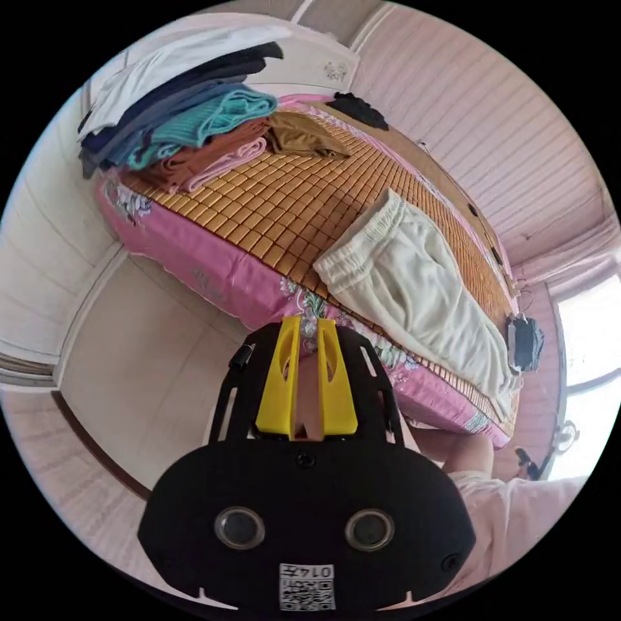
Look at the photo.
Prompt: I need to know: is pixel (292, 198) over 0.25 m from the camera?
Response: Yep.

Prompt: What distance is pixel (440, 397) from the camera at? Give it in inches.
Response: Approx. 14.9 in.

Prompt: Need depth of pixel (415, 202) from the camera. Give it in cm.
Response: Approx. 54.8 cm.

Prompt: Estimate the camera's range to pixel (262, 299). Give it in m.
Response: Approx. 0.299 m.

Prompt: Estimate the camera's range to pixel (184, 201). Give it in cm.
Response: Approx. 25.5 cm.

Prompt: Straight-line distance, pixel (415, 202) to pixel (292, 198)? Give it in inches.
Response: Approx. 20.4 in.

